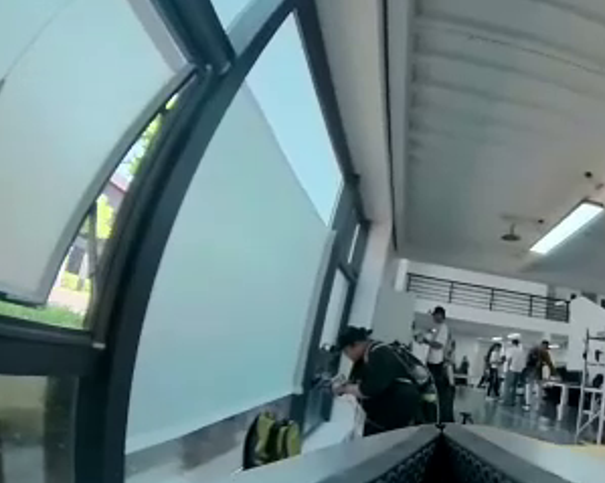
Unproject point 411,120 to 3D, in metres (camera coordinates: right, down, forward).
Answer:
(0.746, -0.928, 2.141)

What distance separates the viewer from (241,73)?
38.05 inches

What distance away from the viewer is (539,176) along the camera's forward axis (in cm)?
201.5

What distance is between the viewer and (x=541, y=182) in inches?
81.25

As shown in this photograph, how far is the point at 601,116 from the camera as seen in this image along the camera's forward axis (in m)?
1.241

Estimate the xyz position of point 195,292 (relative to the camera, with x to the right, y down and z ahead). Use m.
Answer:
(-0.376, 0.167, 1.124)

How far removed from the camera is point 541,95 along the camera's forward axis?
1405 millimetres

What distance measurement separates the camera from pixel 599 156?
1490mm

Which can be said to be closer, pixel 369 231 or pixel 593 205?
pixel 593 205

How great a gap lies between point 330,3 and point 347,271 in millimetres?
2030

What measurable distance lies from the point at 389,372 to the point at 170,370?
1.544 meters

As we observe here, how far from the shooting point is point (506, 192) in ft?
7.860

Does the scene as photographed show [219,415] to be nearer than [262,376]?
Yes

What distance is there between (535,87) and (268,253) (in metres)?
1.793

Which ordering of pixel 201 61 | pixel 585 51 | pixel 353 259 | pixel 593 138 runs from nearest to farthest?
pixel 201 61, pixel 585 51, pixel 593 138, pixel 353 259

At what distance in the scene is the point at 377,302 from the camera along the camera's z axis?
10.018 ft

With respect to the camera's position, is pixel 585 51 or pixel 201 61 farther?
pixel 585 51

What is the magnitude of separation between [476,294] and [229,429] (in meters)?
4.283

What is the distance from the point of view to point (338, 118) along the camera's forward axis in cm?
203.2

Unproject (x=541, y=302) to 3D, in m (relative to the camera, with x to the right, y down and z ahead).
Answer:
(3.899, 0.985, 3.970)

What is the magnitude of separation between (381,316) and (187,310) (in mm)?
2292

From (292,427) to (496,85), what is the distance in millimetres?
2267

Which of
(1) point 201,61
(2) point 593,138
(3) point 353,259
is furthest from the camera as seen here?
(3) point 353,259
